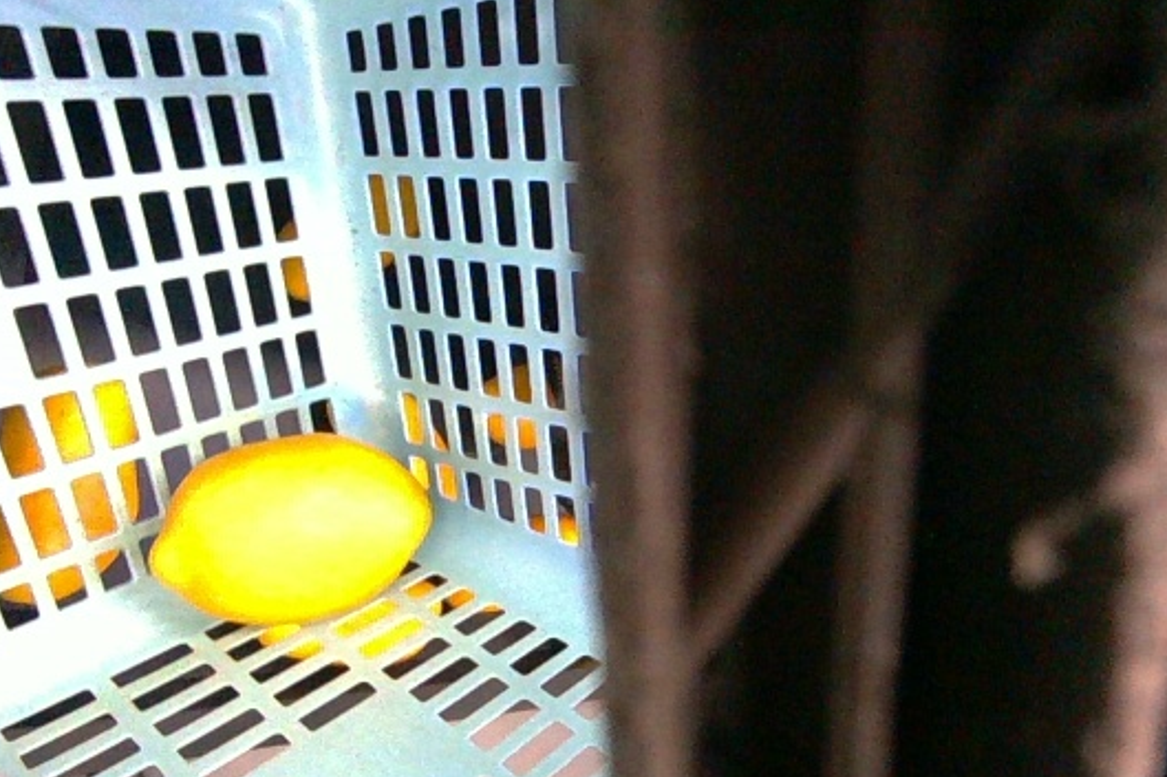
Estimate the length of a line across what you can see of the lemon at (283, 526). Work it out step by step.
Actual size ≈ 7.9 cm
Opposite edges: (182, 486), (399, 573)
Size in the image = √((399 − 182)² + (573 − 486)²) = 234 px
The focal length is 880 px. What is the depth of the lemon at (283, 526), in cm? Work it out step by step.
Distance = focal length × actual size / size in the image = 880 × 7.9 / 234 = 29.7 cm
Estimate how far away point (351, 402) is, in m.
0.356
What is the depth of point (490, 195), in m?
0.287
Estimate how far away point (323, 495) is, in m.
0.307
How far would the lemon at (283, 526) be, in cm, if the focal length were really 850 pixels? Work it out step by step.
Distance = focal length × actual size / size in the image = 850 × 7.9 / 234 = 28.7 cm
